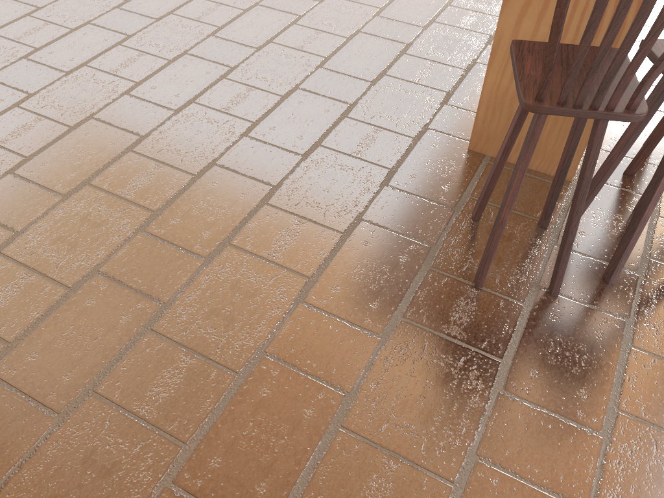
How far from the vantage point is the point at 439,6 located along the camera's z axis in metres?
4.17

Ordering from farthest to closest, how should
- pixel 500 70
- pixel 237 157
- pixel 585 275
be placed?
pixel 237 157 → pixel 500 70 → pixel 585 275

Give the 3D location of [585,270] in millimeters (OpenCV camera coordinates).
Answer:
(1074, 92, 2438)

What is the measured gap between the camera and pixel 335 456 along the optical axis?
6.12ft

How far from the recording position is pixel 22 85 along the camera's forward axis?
3.34m

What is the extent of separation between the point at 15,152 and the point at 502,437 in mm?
2643

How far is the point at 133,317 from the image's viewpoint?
7.31 ft

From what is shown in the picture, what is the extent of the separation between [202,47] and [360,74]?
1.05m

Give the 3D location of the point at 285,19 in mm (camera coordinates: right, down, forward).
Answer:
(-321, -1588, 3984)

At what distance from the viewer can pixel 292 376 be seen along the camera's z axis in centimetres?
206

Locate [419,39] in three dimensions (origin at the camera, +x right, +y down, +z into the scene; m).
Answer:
(0.58, -1.39, 3.82)

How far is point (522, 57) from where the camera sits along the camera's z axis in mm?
1951

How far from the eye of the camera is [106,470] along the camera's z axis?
71.7 inches

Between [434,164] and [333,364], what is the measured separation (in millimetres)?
1283

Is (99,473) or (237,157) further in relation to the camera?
(237,157)

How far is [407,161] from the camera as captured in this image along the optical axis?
2.92 meters

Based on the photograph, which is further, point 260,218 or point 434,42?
point 434,42

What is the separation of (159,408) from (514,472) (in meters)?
1.19

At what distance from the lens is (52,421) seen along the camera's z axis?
193 centimetres

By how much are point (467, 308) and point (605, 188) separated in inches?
43.0

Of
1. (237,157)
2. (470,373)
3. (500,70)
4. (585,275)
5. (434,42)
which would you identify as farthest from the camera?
(434,42)

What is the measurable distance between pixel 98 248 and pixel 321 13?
2.48 m

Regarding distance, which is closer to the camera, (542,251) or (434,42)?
(542,251)
